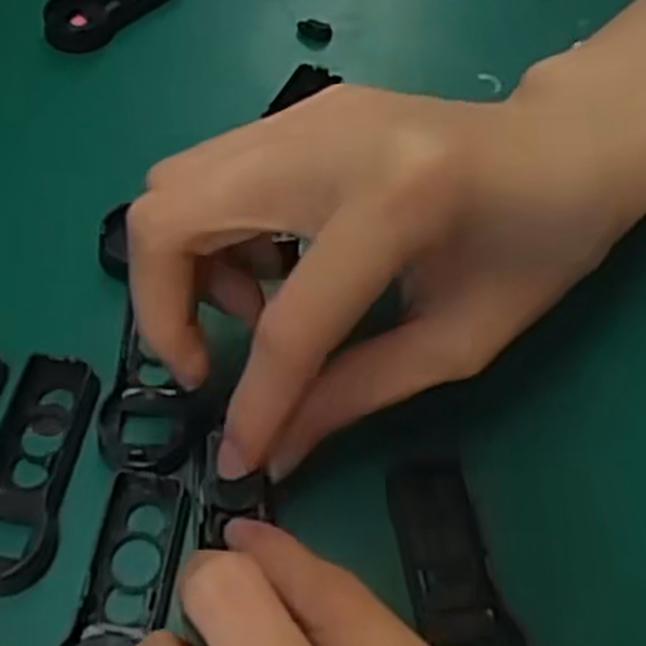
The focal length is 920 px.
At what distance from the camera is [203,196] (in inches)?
7.30

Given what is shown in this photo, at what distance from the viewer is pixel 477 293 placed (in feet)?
0.663

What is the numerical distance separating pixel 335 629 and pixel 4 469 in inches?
3.64

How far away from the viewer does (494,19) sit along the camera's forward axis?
330 millimetres

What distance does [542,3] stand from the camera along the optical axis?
0.332 m

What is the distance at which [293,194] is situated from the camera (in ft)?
0.608

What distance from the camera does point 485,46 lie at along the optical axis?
0.322 m

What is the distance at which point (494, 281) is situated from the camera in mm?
202

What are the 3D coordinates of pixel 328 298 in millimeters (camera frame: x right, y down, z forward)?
(1, -5, 182)

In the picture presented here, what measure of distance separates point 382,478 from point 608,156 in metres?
0.094

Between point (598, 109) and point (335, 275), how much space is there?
0.297ft

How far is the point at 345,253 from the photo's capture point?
18.0 cm

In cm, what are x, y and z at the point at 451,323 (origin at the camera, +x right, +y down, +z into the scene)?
(2.8, 0.0, 20.4)

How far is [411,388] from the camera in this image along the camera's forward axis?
210 millimetres

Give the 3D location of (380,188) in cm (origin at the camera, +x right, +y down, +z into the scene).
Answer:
(1.1, -2.6, 17.5)

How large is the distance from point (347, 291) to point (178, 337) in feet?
0.131

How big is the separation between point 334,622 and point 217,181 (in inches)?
3.41
